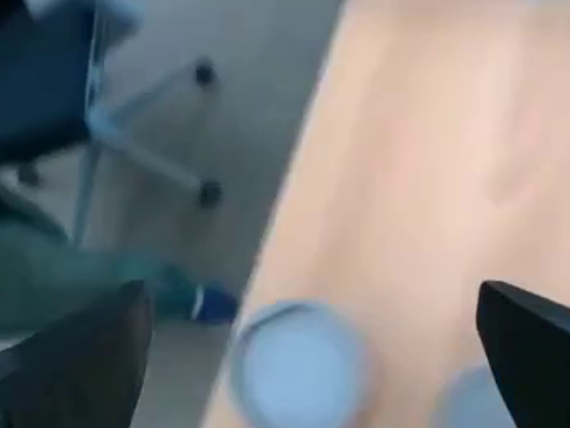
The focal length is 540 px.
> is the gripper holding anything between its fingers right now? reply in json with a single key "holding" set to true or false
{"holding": false}
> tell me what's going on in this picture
it's a blurry view looking down at a light wood-coloured surface, with two round pale blue things near the bottom and dark gripper fingers at both lower corners. to the left is a grey floor with a dark wheeled chair, and something green that ends in a dark blue tip with a white band.
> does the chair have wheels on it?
yes, there are dark casters at the ends of its legs.
> Please give distance of the blue chair at (63, 73) from point (134, 78).
approx. 56.1 centimeters
